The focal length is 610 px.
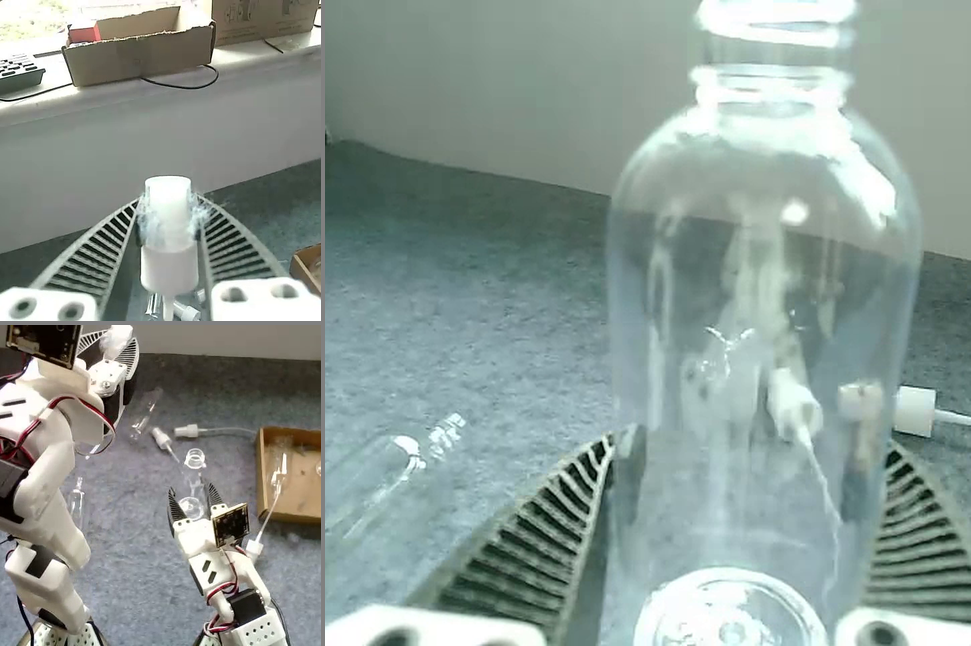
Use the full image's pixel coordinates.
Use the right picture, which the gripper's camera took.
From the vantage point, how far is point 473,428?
0.317 m

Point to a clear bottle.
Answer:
[762, 337]

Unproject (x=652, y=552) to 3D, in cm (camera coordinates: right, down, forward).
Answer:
(0.1, 5.4, 14.3)

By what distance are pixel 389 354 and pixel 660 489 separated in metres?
0.286

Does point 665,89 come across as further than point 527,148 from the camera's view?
No

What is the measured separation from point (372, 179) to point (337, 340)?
29.5 centimetres

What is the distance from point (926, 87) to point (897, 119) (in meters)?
0.027

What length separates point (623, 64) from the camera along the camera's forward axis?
0.494m

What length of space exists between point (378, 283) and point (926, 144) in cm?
39.9

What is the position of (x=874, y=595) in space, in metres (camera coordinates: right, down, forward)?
(0.043, 0.052, 0.113)

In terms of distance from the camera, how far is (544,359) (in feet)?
1.190

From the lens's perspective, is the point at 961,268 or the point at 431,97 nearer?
the point at 961,268

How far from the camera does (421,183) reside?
616mm

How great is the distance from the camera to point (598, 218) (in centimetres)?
53.1

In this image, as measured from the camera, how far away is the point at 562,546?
0.130 meters

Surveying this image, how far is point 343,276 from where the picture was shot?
1.518 feet

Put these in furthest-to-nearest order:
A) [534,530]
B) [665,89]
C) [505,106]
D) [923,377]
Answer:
[505,106], [665,89], [923,377], [534,530]

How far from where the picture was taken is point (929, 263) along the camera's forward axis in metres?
0.430
